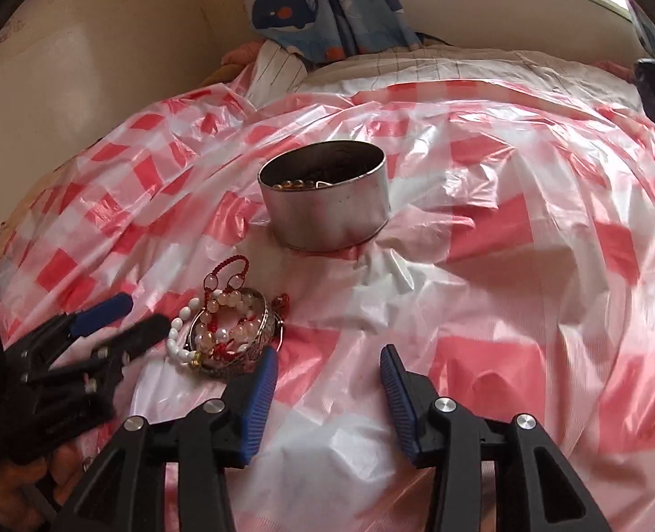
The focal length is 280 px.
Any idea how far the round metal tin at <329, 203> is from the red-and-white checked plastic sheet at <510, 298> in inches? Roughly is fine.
5 inches
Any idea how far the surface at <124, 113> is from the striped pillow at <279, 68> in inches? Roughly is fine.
21 inches
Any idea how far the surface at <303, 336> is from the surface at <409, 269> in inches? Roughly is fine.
3 inches
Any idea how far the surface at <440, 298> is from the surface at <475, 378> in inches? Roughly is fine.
2 inches
